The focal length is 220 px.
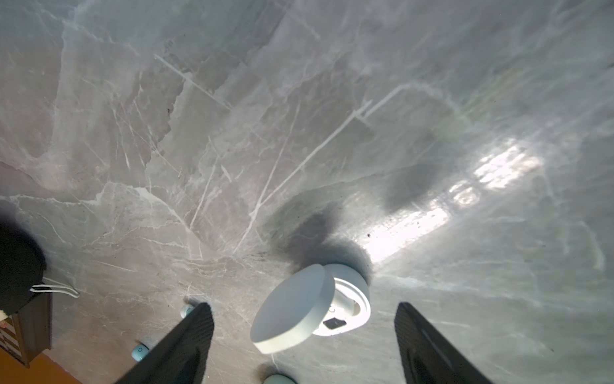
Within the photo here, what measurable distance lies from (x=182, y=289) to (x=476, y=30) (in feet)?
0.887

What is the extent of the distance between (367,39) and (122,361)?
0.547 meters

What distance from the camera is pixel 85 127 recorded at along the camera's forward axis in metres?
0.161

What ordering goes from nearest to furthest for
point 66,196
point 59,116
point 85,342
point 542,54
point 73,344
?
point 542,54 < point 59,116 < point 66,196 < point 85,342 < point 73,344

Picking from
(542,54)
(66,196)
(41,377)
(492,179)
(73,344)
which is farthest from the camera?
(41,377)

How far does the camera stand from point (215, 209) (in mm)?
159

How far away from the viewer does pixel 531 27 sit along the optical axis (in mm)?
77

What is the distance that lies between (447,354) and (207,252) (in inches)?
6.64

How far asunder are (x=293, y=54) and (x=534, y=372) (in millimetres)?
220

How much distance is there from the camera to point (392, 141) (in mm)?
105

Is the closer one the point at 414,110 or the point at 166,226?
the point at 414,110

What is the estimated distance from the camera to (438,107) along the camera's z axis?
94 mm

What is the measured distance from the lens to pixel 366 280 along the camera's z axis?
146 mm

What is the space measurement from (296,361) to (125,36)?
264 mm

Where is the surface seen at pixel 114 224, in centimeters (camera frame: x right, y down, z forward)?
(-18.0, 2.8, 20.5)

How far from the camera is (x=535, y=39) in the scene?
7.8 cm

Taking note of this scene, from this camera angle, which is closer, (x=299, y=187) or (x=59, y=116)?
(x=299, y=187)

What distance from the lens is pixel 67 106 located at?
15.8 cm

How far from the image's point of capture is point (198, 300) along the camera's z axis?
21.9 centimetres

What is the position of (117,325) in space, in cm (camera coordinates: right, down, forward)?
(-26.7, 17.6, 31.4)

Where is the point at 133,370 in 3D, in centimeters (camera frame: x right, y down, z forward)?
(-4.8, 4.6, 6.2)

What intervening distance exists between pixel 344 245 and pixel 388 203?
0.125ft
